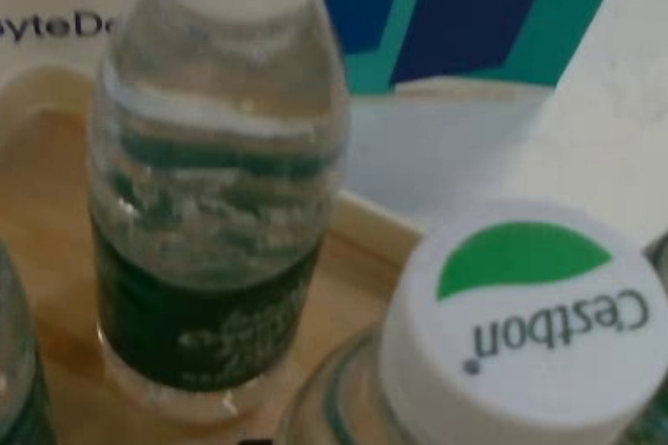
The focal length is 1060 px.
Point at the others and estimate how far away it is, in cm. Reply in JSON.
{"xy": [218, 152], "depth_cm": 21.5}
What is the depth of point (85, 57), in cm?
37.1
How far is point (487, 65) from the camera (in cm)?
38.9
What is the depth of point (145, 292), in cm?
26.1
